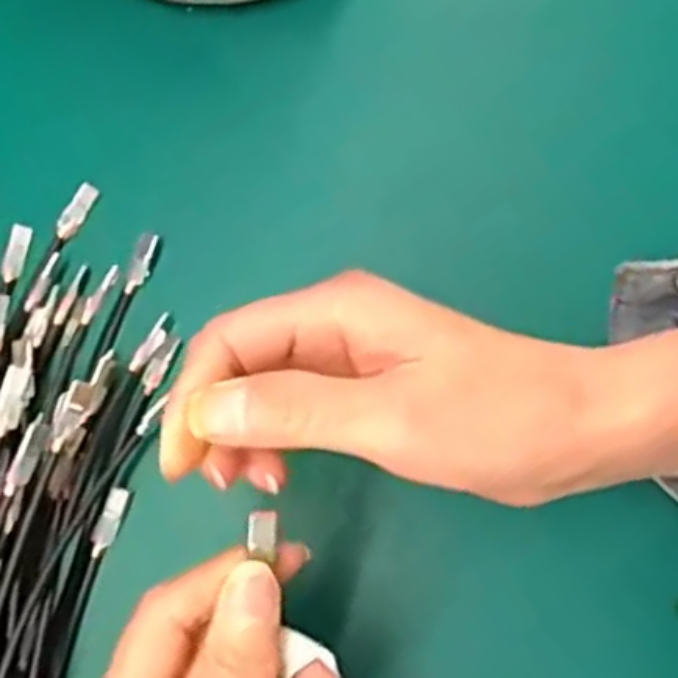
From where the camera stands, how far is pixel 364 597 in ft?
1.161

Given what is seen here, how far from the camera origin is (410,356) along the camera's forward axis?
25.4 centimetres

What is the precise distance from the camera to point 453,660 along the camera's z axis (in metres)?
0.352

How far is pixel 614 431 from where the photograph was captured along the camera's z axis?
0.864ft

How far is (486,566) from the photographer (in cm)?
35.7

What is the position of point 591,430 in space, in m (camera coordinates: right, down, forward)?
(0.069, 0.024, 0.261)

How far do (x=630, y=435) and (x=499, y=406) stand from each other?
41mm

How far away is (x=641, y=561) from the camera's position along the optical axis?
34.7cm

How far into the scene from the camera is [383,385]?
0.814 feet

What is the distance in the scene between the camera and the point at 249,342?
0.876 feet

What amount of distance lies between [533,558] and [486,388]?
0.419 feet

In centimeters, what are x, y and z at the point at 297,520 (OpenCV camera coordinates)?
(-1.5, 6.6, 35.6)

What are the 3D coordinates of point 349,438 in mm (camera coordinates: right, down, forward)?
(3, 25, 248)

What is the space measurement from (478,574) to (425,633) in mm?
28

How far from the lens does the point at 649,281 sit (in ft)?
1.062

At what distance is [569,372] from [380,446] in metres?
0.058
